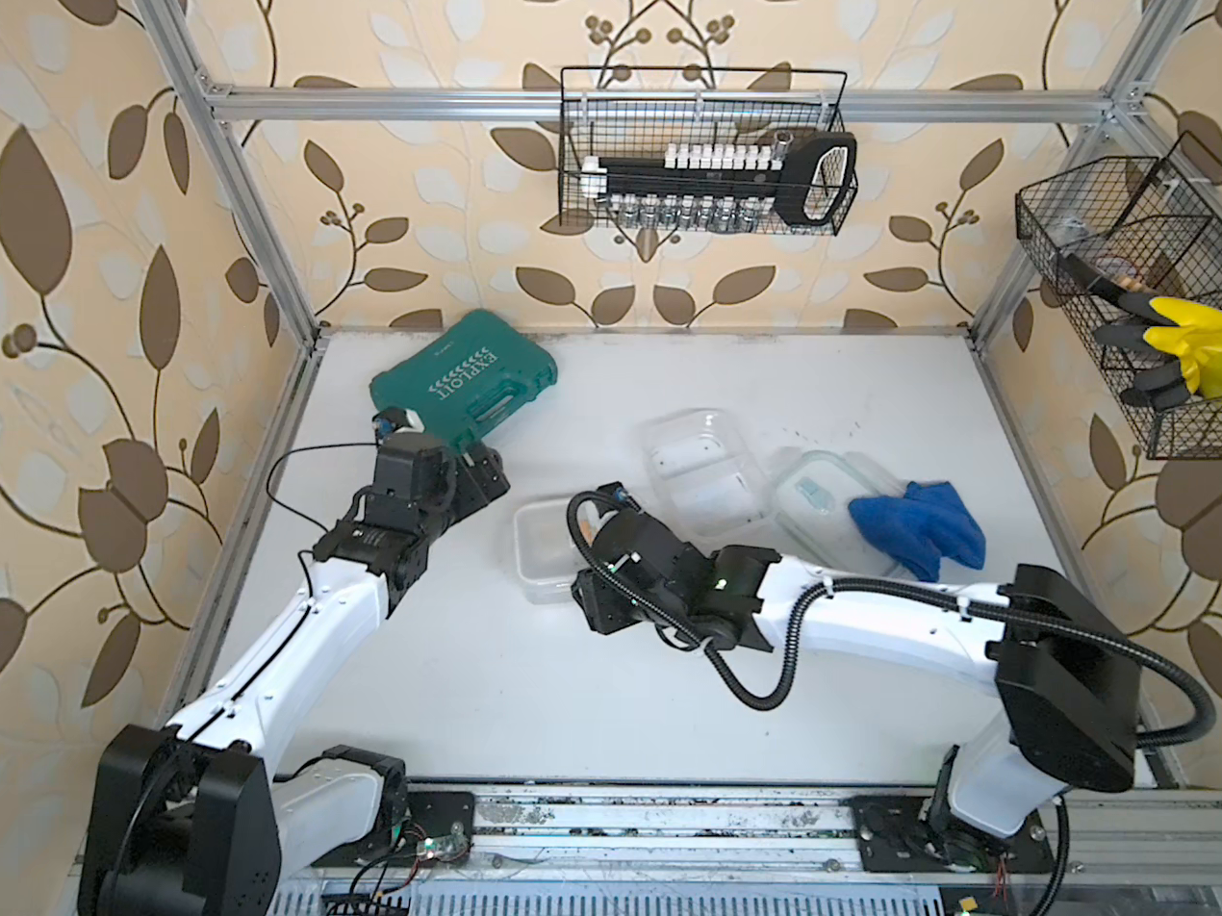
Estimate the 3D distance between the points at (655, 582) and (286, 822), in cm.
32.9
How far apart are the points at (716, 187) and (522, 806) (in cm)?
74.7
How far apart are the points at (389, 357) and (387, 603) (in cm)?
68.6
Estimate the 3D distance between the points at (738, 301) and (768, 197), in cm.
34.7
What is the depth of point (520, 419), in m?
1.113
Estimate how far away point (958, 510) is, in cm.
98.1
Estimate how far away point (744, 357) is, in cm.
121.2
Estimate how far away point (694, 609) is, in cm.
59.9
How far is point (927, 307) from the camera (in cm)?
122.4
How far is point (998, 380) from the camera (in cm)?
123.1
